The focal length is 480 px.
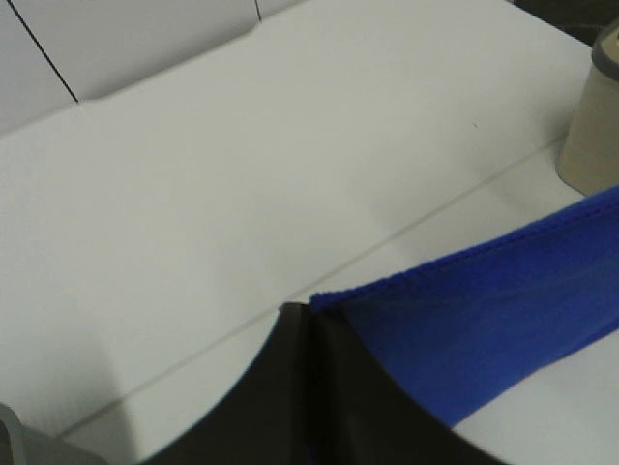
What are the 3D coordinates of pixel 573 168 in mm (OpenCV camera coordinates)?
(345, -56, 626)

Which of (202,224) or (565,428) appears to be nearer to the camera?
(565,428)

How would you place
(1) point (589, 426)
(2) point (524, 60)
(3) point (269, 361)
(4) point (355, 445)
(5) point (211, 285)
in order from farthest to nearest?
(2) point (524, 60), (5) point (211, 285), (1) point (589, 426), (3) point (269, 361), (4) point (355, 445)

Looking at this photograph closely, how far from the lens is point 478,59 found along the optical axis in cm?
78.5

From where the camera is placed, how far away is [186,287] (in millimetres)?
616

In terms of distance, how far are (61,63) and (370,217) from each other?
0.518m

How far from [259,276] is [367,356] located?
53.1 centimetres

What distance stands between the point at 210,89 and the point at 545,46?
1.831 feet

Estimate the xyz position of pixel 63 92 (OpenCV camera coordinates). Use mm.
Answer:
(-388, -188, 765)

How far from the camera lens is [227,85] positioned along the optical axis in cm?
81.9

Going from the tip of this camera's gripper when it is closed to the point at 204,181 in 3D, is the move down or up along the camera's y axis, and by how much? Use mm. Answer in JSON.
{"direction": "up", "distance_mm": 76}

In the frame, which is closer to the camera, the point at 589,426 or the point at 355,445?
the point at 355,445

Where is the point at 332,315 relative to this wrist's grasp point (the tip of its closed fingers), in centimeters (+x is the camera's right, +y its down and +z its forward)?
(0.6, -0.8, -1.3)

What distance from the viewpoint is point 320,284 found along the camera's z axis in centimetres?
59.5

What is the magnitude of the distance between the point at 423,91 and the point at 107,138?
512 mm

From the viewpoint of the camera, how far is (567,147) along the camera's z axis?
0.618 metres

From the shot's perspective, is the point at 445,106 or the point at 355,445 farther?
the point at 445,106

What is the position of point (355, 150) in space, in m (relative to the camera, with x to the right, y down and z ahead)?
(0.071, -0.090, 0.710)

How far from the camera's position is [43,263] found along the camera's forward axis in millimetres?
658

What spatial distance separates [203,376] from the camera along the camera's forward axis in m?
0.554

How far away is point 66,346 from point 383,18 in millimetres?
731

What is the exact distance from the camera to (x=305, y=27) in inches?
34.91

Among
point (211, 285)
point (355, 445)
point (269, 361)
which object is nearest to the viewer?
point (355, 445)

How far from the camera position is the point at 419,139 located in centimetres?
70.8

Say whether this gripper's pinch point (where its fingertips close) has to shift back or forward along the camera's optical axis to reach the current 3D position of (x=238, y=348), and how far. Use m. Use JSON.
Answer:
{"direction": "forward", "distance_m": 0.445}

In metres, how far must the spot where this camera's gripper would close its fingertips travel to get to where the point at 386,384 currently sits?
0.042

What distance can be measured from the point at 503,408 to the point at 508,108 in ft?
1.426
